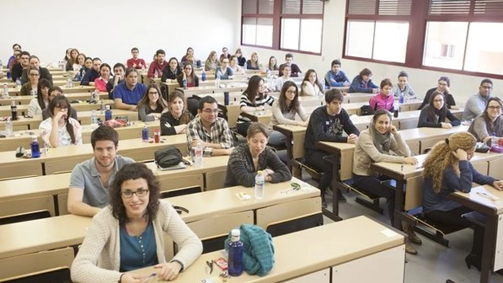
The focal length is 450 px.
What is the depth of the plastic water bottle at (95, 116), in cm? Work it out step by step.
Opposite edges: (94, 109), (94, 124)
True size ≈ 18.8 cm
Size in the image = 124 − 109 = 15 px
Distance from the camera = focal length × true size ÷ size in the image = 450 × 18.8 ÷ 15 = 564.0 cm
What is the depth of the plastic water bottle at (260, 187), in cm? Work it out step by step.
Opposite edges: (260, 171), (259, 199)
True size ≈ 20.4 cm
Size in the image = √((260 − 259)² + (199 − 171)²) = 28 px
Distance from the camera = focal length × true size ÷ size in the image = 450 × 20.4 ÷ 28 = 327.9 cm
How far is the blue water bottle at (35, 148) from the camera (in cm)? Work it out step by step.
Opposite edges: (34, 135), (36, 158)
True size ≈ 20.3 cm
Size in the image = √((36 − 34)² + (158 − 135)²) = 23 px
Distance from the camera = focal length × true size ÷ size in the image = 450 × 20.3 ÷ 23 = 397.2 cm
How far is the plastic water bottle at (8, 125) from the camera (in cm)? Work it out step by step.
Opposite edges: (8, 117), (8, 136)
True size ≈ 21.3 cm
Size in the image = 136 − 117 = 19 px
Distance from the camera = focal length × true size ÷ size in the image = 450 × 21.3 ÷ 19 = 504.5 cm
